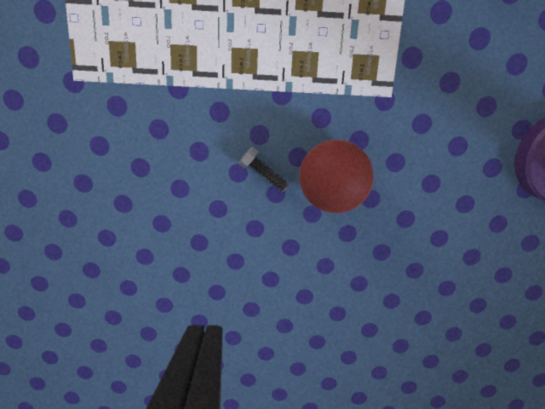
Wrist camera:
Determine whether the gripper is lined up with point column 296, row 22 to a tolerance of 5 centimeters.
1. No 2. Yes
1. No
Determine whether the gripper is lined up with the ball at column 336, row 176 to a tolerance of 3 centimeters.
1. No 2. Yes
1. No
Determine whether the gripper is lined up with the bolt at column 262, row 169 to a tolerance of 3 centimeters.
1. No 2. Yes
2. Yes
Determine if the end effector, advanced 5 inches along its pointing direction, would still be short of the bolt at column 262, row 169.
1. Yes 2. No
1. Yes
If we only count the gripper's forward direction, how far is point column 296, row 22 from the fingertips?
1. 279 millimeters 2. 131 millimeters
1. 279 millimeters
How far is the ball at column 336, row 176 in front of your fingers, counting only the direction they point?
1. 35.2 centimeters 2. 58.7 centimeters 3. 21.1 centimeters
3. 21.1 centimeters
